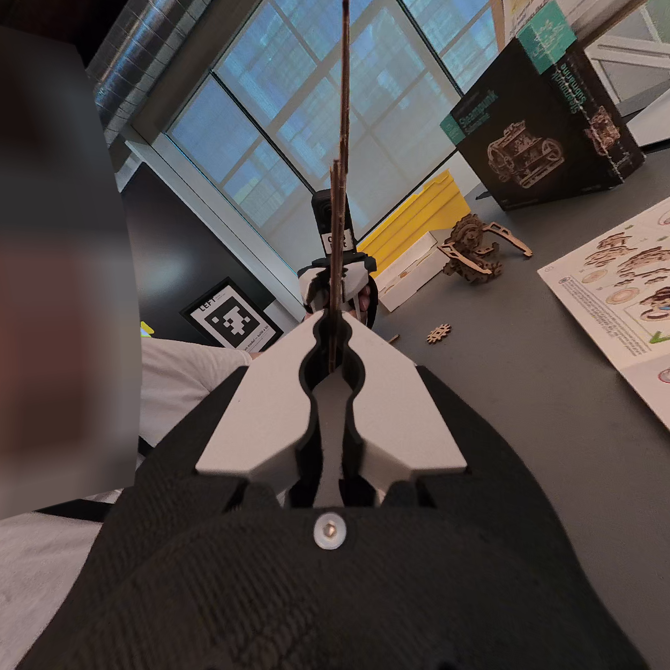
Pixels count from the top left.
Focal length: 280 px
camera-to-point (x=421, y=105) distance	2608 mm
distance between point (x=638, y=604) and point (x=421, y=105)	3429 mm
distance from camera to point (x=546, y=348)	195 mm
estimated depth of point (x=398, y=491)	59 mm
